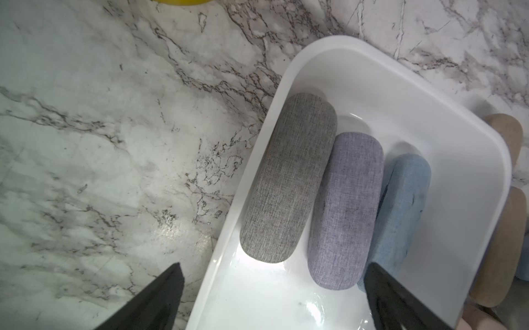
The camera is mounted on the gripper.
Q1. If the end effector wanted to touch the grey case seen at [286, 177], how should it shift along each of its own axes (m)?
A1. right: 0.016 m, then up: 0.005 m, then forward: 0.083 m

